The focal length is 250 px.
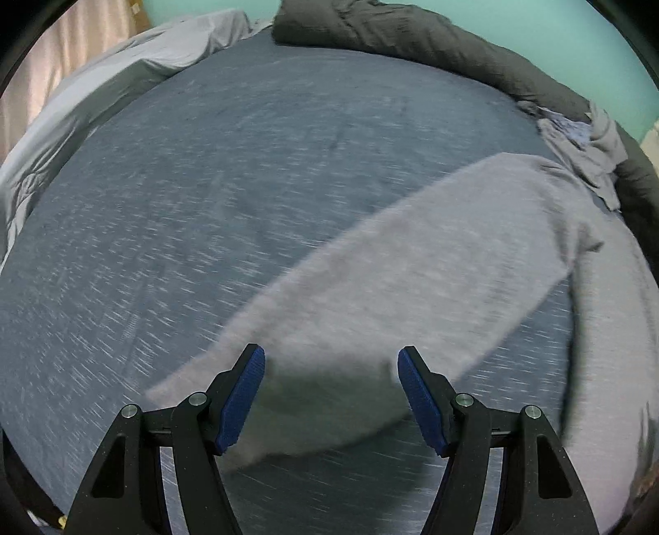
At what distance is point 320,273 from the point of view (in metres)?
0.181

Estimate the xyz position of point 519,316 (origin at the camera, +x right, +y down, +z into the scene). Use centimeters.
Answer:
(16.7, 3.2, 17.6)

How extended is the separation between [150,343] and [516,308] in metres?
0.300

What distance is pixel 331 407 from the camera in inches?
5.57

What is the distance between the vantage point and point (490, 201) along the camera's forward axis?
0.215 metres

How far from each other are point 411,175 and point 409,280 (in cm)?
12.5

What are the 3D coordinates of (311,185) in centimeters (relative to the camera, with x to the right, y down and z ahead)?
(-1.7, -8.8, 22.1)

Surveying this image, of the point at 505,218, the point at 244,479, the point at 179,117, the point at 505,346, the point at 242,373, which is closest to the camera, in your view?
the point at 242,373

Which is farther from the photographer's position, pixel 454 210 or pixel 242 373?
pixel 454 210

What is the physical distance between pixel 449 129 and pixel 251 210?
320mm

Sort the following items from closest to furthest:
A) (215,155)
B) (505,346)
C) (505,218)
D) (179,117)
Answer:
1. (505,346)
2. (505,218)
3. (215,155)
4. (179,117)

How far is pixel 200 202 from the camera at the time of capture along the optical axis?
20.6 centimetres

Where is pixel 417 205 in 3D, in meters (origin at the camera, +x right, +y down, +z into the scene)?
(0.079, -0.067, 0.209)

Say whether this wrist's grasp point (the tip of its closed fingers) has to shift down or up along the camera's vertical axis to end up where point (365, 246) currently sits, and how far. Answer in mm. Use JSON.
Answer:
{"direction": "up", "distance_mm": 61}

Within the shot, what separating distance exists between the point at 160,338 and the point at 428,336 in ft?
0.629

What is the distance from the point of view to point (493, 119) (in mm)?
357

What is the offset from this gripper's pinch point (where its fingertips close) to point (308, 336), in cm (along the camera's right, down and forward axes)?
(-1.3, 0.1, 2.9)

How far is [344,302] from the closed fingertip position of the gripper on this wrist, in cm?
4.8

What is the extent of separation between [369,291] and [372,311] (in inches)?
0.59

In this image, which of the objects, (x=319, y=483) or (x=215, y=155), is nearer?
(x=319, y=483)

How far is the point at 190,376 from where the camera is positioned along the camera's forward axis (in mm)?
141

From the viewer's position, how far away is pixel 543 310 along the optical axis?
18.0 centimetres

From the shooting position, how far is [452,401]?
2.84 inches

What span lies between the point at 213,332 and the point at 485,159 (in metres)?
0.357

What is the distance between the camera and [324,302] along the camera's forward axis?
172 mm

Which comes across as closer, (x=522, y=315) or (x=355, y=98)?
(x=522, y=315)

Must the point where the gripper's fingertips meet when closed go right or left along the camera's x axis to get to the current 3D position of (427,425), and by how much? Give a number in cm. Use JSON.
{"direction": "right", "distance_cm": 3.4}
